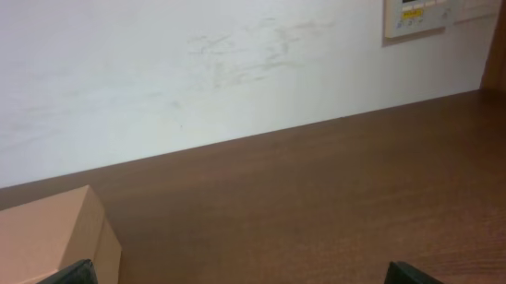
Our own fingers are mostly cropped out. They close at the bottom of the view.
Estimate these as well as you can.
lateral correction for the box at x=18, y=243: left
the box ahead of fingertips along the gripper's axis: 0.136 m
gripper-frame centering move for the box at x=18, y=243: 0.199 m left / 0.101 m down
